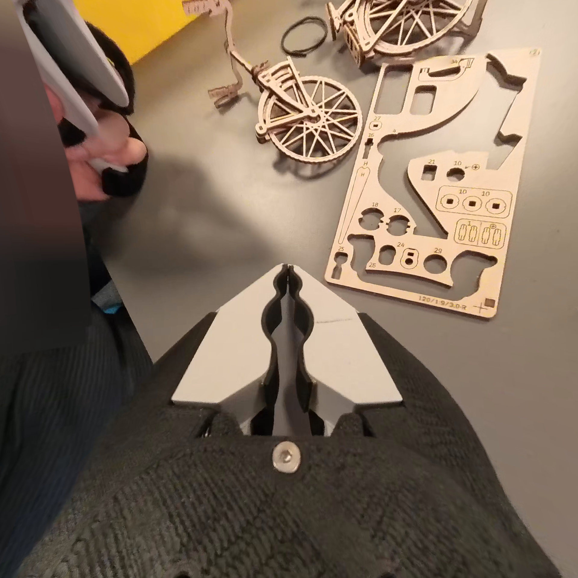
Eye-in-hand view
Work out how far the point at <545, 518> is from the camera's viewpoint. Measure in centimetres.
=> 10.5 centimetres
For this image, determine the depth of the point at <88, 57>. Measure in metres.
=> 0.125 metres
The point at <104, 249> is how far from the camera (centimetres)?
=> 21.1 centimetres
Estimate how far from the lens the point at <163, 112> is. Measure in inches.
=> 8.9 inches
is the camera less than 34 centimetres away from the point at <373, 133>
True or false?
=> True
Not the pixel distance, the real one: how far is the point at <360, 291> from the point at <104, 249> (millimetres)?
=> 218 millimetres
